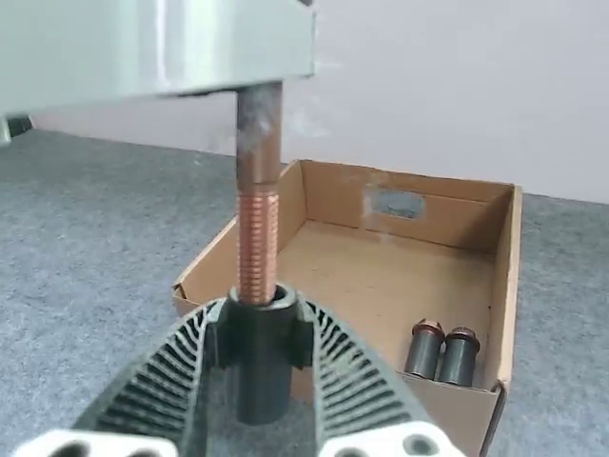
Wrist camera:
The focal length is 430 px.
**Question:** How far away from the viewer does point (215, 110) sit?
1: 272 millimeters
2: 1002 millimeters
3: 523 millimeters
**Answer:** 3

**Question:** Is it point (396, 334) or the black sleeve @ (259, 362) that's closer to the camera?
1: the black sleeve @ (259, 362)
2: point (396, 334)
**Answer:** 1

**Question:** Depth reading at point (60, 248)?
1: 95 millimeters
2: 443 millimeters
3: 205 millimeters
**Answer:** 2

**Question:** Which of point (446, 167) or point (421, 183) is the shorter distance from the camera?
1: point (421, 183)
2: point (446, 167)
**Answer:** 1

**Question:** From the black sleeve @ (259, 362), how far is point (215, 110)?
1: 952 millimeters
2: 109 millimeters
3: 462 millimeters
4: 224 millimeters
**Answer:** 3

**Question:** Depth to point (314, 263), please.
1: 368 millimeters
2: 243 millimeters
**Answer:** 1

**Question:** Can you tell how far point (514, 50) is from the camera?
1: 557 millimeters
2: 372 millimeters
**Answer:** 2

